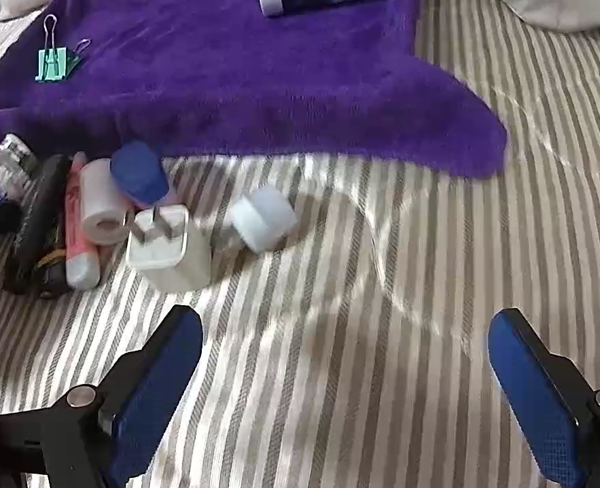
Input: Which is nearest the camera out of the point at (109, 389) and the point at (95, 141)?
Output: the point at (109, 389)
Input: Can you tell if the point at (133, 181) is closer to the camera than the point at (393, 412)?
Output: no
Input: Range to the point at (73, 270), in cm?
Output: 18.1 cm
